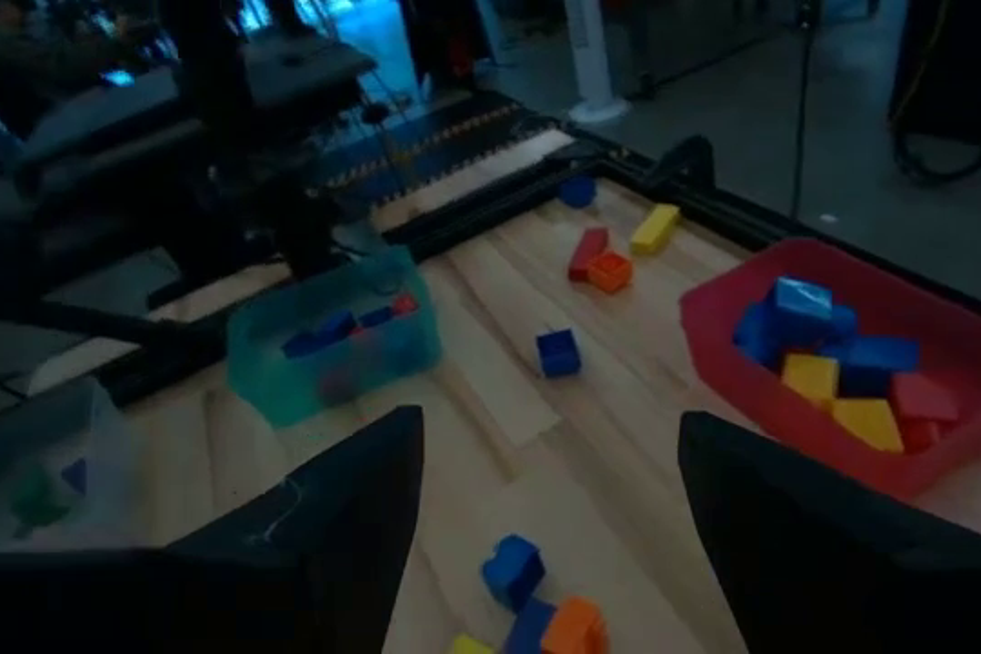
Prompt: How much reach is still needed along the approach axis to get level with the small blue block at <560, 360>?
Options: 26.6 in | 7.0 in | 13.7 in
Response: 13.7 in

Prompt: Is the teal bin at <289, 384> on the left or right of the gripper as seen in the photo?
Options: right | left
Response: left

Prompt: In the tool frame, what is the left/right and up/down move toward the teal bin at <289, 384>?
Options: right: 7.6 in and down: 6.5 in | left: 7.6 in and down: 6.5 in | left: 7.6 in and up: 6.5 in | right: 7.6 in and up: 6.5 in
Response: left: 7.6 in and down: 6.5 in

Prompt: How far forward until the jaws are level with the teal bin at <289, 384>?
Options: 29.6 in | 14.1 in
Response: 14.1 in

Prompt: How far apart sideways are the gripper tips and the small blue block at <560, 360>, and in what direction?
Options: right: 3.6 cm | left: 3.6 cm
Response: right: 3.6 cm

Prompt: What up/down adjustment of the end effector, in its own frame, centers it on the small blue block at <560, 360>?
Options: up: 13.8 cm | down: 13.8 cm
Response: down: 13.8 cm

